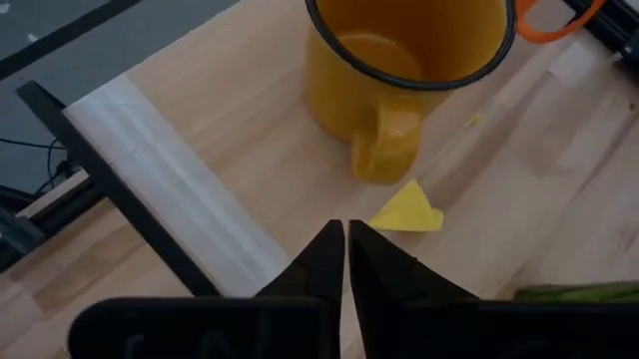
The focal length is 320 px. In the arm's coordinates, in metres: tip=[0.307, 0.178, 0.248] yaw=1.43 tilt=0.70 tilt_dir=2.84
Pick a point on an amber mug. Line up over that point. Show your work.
Amber mug: at (397, 51)
Spot straight below the gripper: (301, 278)
Offset right in the picture ≈ 0.064 m
Offset up in the picture ≈ 0.170 m
Picture right, in the arm's axes = (cos(yaw), sin(yaw)) = (cos(1.43), sin(1.43)) = (0.140, 0.990)
Picture up, in the arm's axes = (-sin(yaw), cos(yaw)) = (-0.990, 0.140)
Move = offset right × picture right + offset up × picture up = 0.064 × (0.140, 0.990) + 0.170 × (-0.990, 0.140) = (-0.159, 0.087) m
New position = tip + move = (0.307, 0.178) + (-0.159, 0.087) = (0.148, 0.265) m
Distance to move = √((-0.159)² + 0.087²) = 0.181 m
Lined up already (within 0.02 m)? 0.181 ≥ 0.02, so no
